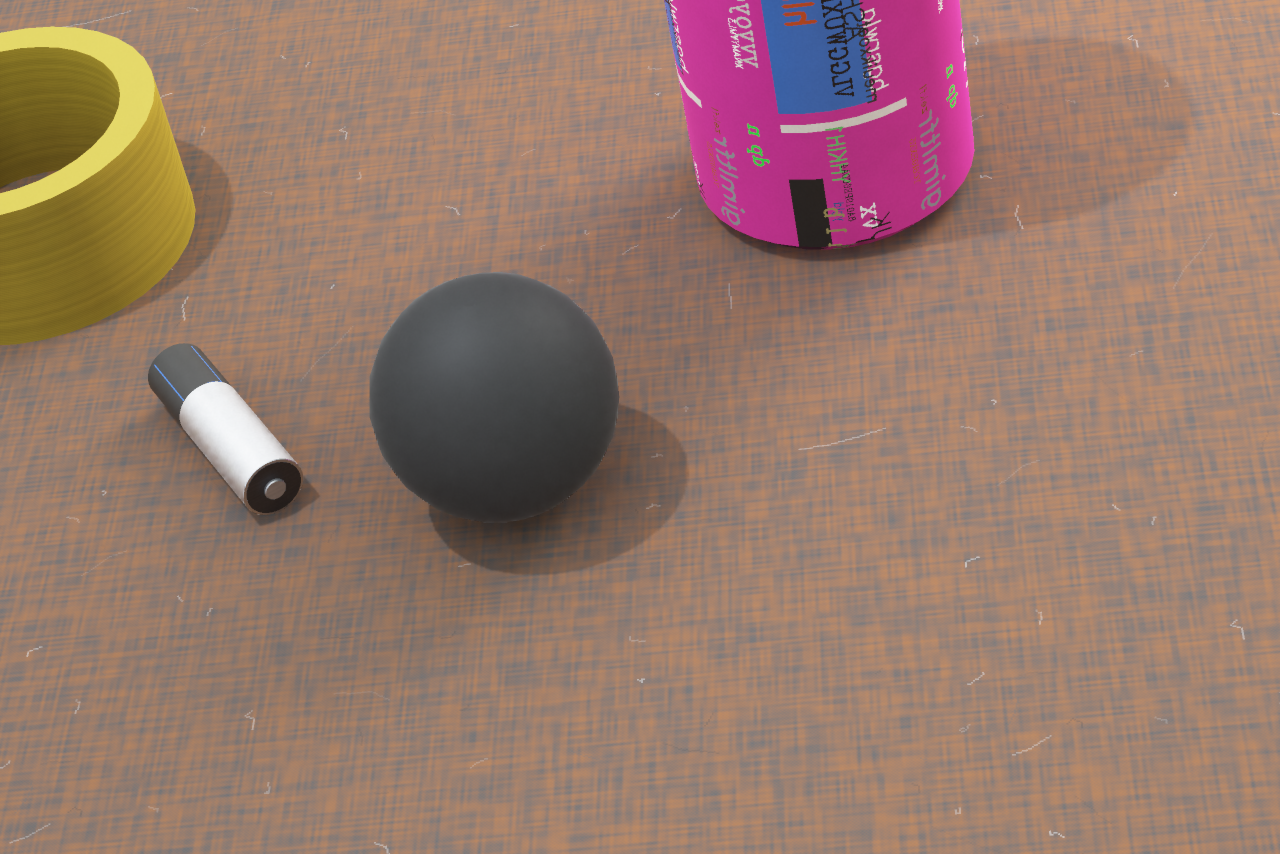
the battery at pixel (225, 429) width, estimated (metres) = 0.018
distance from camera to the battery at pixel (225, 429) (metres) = 0.814
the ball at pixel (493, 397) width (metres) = 0.065
